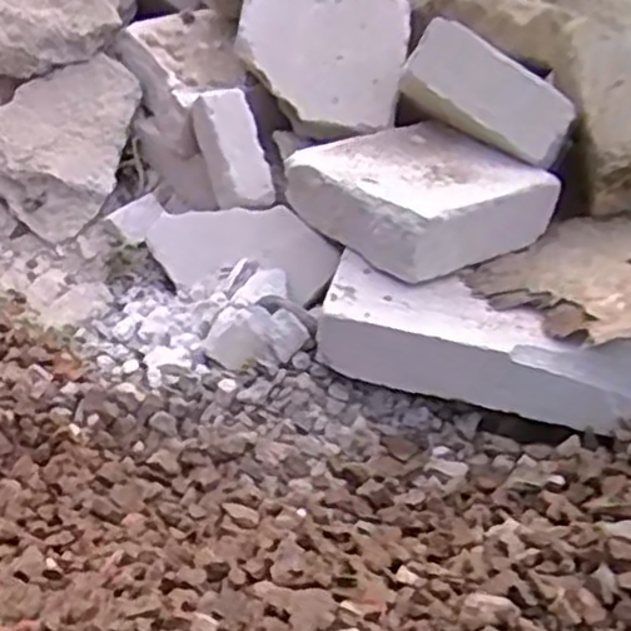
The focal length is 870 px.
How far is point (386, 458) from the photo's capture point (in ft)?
2.764

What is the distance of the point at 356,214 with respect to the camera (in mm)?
900

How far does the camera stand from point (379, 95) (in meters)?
1.061

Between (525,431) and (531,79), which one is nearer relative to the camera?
(525,431)

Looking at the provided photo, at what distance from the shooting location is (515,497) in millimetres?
786

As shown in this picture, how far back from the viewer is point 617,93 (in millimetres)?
983

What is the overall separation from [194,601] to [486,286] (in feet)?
1.555

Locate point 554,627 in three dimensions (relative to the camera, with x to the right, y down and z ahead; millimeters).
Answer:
(147, 192, 534)

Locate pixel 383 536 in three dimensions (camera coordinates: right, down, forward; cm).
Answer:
(5.7, 18.5, 72.2)

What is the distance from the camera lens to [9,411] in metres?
0.828

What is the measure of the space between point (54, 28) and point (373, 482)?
68.0cm

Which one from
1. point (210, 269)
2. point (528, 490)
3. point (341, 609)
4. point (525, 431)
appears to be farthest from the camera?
point (210, 269)

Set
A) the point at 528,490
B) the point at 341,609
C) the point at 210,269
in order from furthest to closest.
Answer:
the point at 210,269, the point at 528,490, the point at 341,609

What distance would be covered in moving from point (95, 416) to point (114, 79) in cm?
45.4

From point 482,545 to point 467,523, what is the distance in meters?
0.051

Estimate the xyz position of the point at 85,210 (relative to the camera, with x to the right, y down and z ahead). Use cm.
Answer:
(-27.2, -12.4, 102.3)

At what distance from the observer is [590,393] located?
841 millimetres

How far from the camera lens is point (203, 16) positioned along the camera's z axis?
1.171 m

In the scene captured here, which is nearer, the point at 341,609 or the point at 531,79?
the point at 341,609

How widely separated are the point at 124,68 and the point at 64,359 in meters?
0.397

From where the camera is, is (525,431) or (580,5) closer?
(525,431)

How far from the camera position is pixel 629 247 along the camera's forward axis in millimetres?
937

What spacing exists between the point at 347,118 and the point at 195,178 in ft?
0.642
